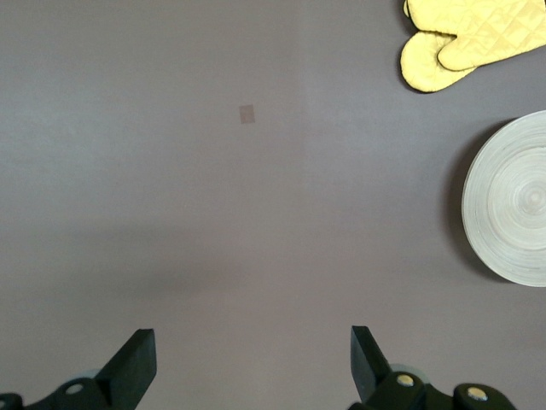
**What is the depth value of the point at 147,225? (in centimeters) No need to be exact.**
I'd estimate 57 centimeters.

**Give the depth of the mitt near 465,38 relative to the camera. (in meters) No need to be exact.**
0.53 meters, roughly.

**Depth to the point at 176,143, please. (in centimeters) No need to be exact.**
About 56 centimeters from the camera.

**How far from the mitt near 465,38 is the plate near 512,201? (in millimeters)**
Around 286 millimeters, point to point.

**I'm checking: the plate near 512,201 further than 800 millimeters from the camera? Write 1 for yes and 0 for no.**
0

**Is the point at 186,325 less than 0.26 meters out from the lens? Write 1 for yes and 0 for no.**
0

